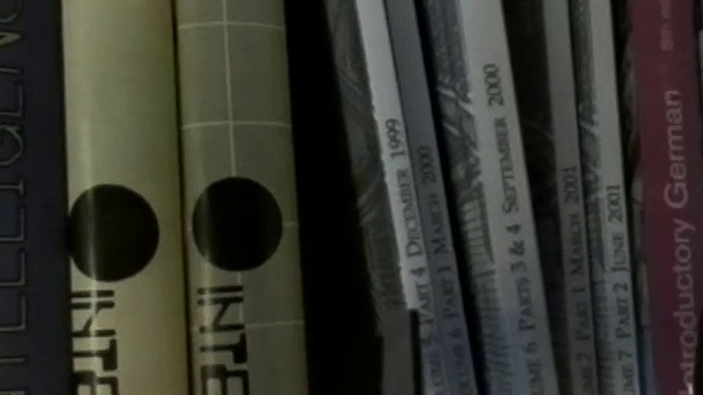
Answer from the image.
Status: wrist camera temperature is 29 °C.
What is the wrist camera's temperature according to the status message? The wrist camera's temperature is 29 °C.
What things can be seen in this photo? A row of upright books and thin journal volumes with their spines facing the camera.
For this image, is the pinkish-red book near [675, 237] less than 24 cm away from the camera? yes
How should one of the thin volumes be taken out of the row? Grip its spine gently and pull straight out.
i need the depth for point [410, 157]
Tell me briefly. The estimated depth of point [410, 157] from the camera is 17.6 cm.
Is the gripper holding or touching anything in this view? No gripper can be seen in the photo, and nothing appears to be held.
